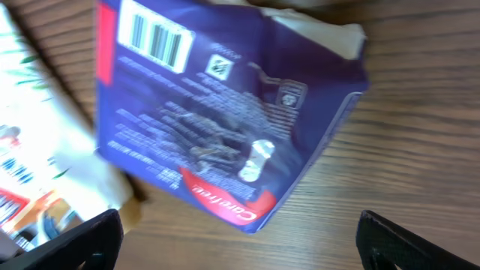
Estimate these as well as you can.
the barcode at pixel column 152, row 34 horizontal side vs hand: left
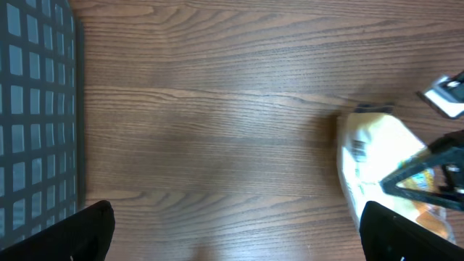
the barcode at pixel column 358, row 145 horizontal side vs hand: right
